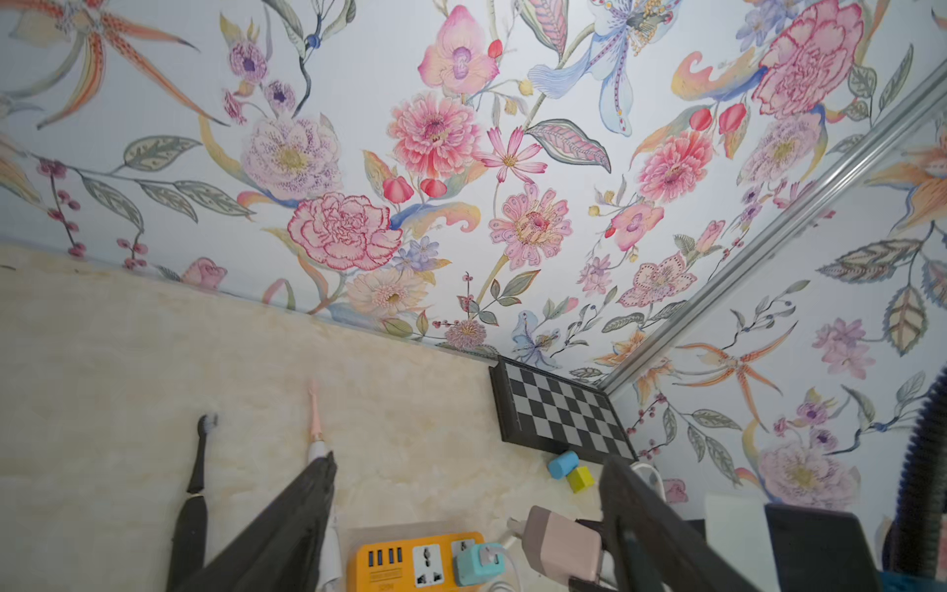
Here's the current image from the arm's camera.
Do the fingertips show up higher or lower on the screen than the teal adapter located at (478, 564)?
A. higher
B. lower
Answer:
A
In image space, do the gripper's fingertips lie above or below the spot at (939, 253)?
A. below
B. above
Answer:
A
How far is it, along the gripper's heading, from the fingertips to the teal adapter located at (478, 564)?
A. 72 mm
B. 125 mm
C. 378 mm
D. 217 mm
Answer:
B
